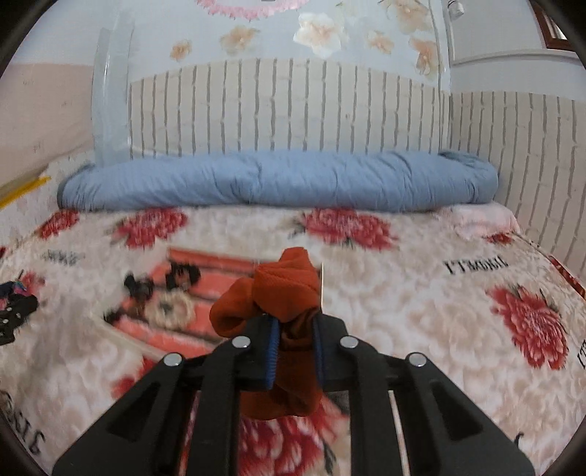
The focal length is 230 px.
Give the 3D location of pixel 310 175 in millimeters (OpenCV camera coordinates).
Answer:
(53, -211, 710)

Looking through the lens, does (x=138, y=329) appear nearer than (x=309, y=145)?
Yes

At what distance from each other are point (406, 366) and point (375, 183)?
2.342ft

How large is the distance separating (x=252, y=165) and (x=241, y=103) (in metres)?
0.459

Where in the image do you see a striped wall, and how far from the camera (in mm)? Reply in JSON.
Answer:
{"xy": [293, 106], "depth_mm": 948}

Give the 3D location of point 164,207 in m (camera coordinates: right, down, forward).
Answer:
(-0.443, -0.113, 0.680)

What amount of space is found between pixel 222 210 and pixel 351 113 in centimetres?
79.6

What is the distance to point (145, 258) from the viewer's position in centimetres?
41.9

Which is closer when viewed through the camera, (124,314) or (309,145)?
(124,314)

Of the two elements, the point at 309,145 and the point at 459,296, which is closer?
the point at 459,296

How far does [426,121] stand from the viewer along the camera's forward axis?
0.976 metres

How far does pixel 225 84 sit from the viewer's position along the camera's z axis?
86.9cm

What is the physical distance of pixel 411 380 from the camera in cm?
5.5

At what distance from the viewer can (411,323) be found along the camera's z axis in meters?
0.294

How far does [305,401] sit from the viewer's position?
98 mm

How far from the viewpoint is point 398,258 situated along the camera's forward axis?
1.514 feet

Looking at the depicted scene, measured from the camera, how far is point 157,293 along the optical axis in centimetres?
33.1

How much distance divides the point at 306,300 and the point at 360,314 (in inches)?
10.24
